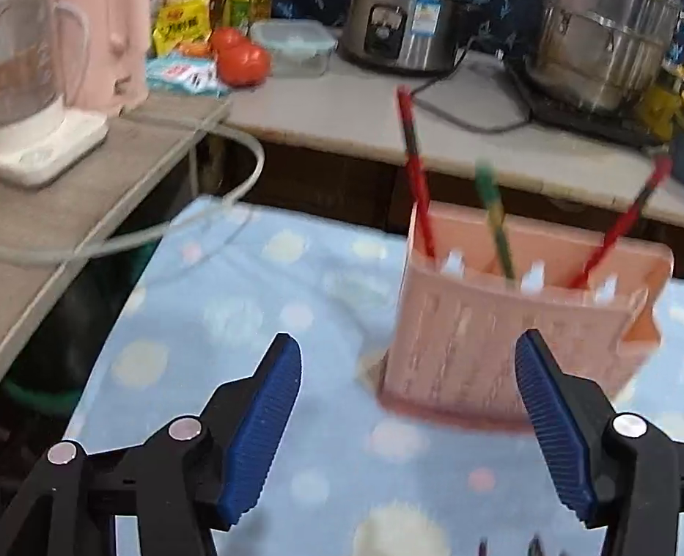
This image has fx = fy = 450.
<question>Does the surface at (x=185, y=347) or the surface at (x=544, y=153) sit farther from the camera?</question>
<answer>I think the surface at (x=544, y=153).</answer>
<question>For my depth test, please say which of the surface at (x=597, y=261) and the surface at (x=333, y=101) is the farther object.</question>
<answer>The surface at (x=333, y=101), by depth.</answer>
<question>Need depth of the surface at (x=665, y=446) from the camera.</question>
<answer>The depth is 62 mm.</answer>
